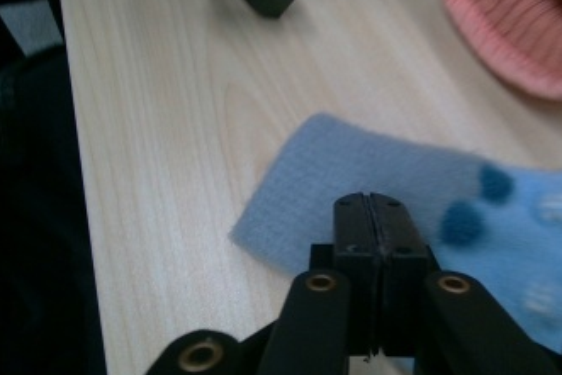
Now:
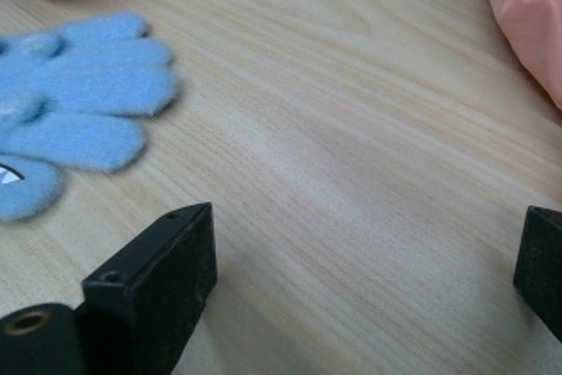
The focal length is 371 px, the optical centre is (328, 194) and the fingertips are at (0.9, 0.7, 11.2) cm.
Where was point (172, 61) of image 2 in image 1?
out of view
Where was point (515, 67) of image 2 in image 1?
out of view
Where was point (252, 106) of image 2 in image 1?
out of view
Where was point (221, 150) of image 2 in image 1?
out of view
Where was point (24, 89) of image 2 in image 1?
[547, 273]
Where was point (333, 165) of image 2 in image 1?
out of view
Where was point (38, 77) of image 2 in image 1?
[559, 257]
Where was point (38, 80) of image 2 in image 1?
[560, 263]
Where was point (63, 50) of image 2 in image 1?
out of view
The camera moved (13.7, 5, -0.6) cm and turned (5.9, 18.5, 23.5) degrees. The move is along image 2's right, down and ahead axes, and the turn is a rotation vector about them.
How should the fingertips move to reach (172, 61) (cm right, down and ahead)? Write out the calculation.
Match in image 1: out of view, so can't triangulate
Depth by eye ≈ 14.2 cm
Right of the camera = (x − centre x) × depth / focal length = (172 − 328) × 14.2 / 371 = -6.0 cm
Down from the camera = (y − centre y) × depth / focal length = (61 − 194) × 14.2 / 371 = -5.1 cm
Offset = (right, down, depth) − fingertips = (-6.0, -5.1, 14.2) − (0.9, 0.7, 11.2) = (-6.9, -5.8, 3.0) cm
Between the fingers? no
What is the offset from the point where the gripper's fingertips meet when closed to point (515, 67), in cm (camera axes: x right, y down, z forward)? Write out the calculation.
Match in image 1: out of view, so can't triangulate
Depth by eye ≈ 14.1 cm
Right of the camera = (x − centre x) × depth / focal length = (515 − 328) × 14.1 / 371 = 7.1 cm
Down from the camera = (y − centre y) × depth / focal length = (67 − 194) × 14.1 / 371 = -4.8 cm
Offset = (right, down, depth) − fingertips = (7.1, -4.8, 14.1) − (0.9, 0.7, 11.2) = (6.2, -5.5, 2.9) cm
Between the fingers? no
